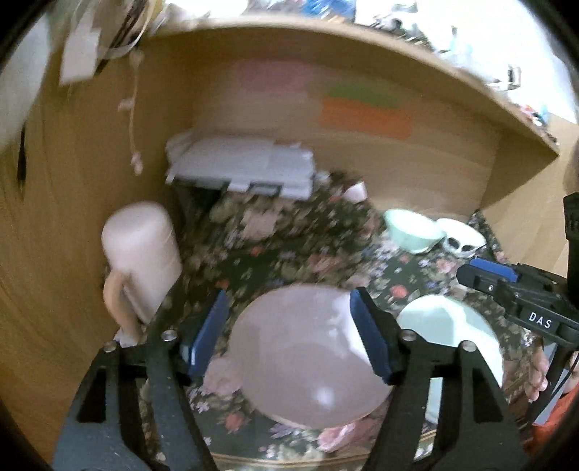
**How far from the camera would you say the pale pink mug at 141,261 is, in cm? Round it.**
18 cm.

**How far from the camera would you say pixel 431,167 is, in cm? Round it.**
44 cm.

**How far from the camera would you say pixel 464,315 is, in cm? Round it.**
24 cm.

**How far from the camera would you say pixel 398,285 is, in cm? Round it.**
33 cm.

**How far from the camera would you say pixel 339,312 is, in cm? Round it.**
23 cm.

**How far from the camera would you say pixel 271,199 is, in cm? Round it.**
33 cm.

